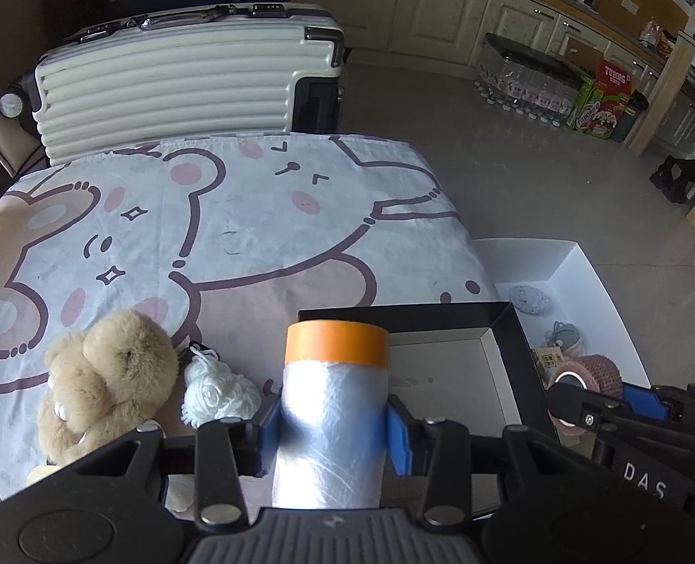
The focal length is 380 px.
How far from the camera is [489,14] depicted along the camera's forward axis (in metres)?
1.135

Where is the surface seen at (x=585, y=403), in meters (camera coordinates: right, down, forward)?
(0.109, 0.052, 0.141)

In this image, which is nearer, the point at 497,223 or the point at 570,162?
the point at 497,223

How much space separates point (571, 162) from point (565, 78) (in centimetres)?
35.6

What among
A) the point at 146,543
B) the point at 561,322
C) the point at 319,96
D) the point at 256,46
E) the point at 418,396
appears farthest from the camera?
the point at 561,322

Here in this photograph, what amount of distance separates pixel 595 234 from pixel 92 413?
110.7 cm

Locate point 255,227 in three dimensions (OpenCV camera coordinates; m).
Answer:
(-0.107, -0.065, 0.434)

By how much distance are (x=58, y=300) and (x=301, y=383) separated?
0.371 m

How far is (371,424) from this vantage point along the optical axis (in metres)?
0.126

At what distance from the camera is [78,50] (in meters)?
0.369

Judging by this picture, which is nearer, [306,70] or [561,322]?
[306,70]

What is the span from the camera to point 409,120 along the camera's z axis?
3.396ft

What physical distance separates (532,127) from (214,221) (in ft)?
4.176

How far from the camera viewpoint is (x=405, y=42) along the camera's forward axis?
4.013ft

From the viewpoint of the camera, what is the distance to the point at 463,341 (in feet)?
1.240

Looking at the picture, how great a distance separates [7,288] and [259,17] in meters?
0.509

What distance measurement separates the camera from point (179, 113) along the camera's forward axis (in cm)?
49.1

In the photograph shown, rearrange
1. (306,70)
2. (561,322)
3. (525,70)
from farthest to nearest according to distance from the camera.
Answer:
(525,70) → (561,322) → (306,70)

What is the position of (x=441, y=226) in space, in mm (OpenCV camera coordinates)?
(123, -74, 486)

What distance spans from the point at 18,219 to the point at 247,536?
60.5cm

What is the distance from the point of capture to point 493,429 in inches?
12.82

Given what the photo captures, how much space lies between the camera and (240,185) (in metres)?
0.479

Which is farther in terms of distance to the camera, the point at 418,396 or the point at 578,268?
the point at 578,268
